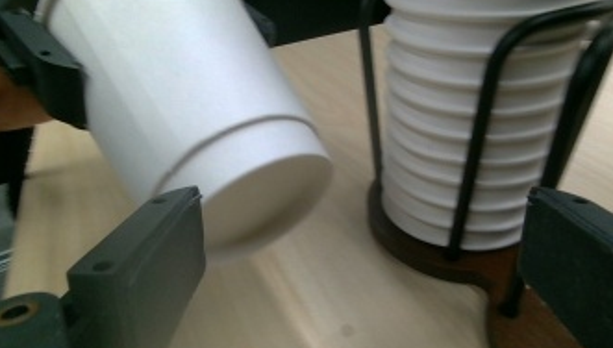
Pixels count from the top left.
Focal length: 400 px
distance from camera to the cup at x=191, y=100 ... 12.0 centimeters
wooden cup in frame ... false
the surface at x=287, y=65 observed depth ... 47.5 centimeters
